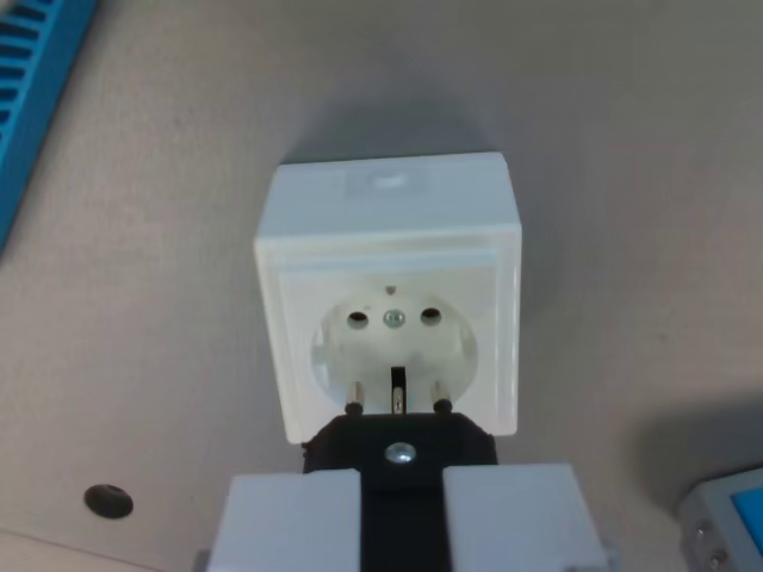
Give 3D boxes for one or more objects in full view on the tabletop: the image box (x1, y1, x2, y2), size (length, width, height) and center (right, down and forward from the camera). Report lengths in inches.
1. white power socket: [255, 153, 521, 443]; [2.4, 2.3, 1.9]; [0.2, 0.0, 7.5] in

